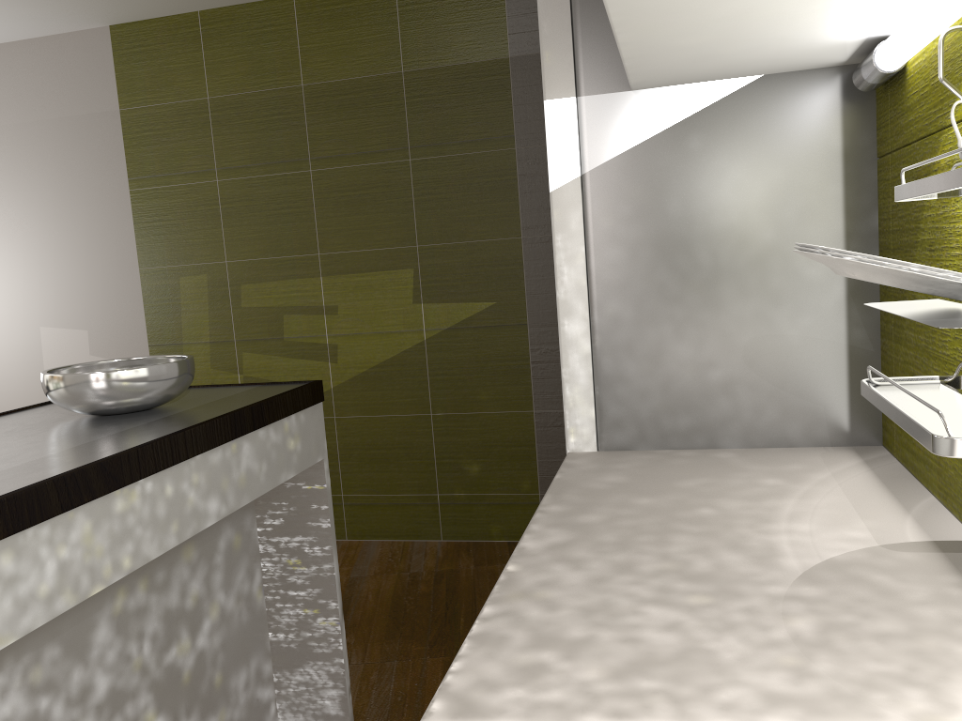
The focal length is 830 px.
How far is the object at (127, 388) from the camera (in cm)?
183.7
